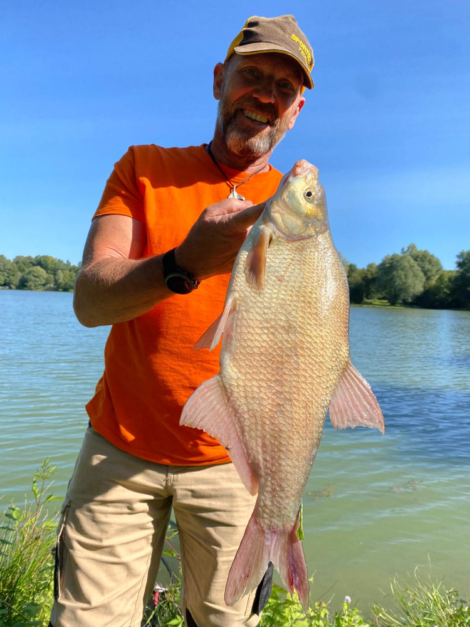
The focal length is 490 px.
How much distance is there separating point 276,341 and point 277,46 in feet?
6.01

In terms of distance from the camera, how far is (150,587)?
2789mm

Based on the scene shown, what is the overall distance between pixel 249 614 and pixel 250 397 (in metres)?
1.55

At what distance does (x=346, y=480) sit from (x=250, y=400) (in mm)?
7827

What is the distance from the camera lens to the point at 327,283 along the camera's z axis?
1856 millimetres

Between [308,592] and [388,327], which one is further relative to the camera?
[388,327]

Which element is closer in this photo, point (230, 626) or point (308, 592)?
point (308, 592)

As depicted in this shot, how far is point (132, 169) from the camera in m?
2.80

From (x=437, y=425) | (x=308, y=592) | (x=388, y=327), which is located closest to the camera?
(x=308, y=592)

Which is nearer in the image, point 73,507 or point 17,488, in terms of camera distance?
point 73,507

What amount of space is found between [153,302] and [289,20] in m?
2.03

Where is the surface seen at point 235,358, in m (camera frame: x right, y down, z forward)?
(0.00, 0.16, 1.77)

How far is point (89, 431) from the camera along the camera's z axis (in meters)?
2.75

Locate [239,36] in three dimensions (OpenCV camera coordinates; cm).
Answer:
(3, -164, 292)

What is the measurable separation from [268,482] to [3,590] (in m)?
2.77

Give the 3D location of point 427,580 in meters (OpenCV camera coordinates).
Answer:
(2.31, 3.21, 5.93)

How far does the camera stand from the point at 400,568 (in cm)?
614

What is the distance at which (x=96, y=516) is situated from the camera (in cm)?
254

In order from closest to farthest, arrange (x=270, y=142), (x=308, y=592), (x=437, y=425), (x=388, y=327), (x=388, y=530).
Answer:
(x=308, y=592) → (x=270, y=142) → (x=388, y=530) → (x=437, y=425) → (x=388, y=327)

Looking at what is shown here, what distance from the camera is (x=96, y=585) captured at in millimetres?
2502

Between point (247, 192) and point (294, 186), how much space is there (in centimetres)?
103

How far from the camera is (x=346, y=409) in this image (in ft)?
6.23

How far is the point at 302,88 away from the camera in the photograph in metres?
3.06
